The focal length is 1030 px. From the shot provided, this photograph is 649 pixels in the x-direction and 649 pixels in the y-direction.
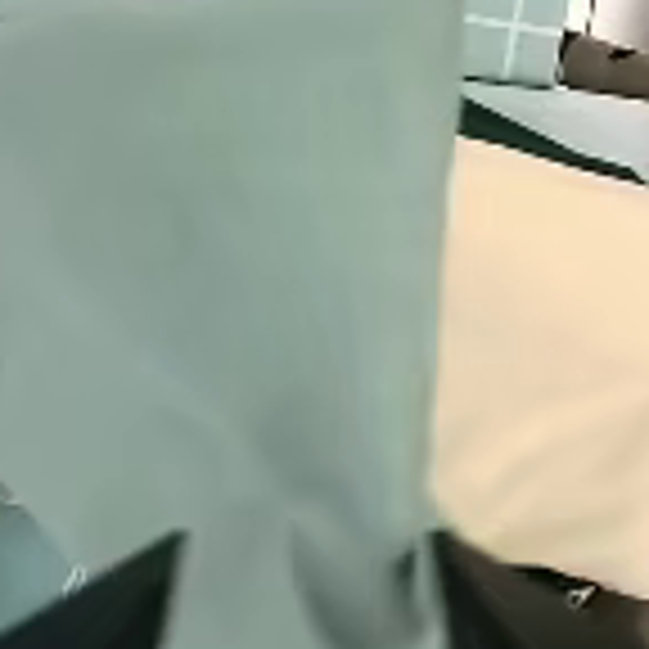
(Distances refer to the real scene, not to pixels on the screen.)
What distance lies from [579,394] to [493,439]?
0.045 meters

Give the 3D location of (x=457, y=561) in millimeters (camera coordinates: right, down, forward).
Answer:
(23, 41, 180)

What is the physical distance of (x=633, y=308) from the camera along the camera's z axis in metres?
0.487

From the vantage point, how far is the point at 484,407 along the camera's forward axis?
19.12 inches

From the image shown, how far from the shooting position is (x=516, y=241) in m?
0.478

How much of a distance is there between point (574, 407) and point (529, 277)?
66 millimetres

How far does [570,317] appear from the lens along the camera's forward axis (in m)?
0.484

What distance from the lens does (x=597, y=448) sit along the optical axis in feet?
1.623

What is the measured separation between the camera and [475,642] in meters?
0.171

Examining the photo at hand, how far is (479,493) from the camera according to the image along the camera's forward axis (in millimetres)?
492

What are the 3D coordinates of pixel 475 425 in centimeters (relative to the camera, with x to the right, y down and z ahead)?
(7.1, 4.8, 48.7)

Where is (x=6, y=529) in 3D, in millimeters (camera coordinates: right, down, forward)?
(-147, 95, 471)

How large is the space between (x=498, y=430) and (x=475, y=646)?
1.058 feet

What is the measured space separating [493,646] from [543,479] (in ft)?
1.125

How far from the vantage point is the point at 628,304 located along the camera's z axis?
487 mm

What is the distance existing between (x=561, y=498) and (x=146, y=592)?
36.3cm

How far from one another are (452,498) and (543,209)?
14.1 cm

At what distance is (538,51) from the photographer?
521 millimetres
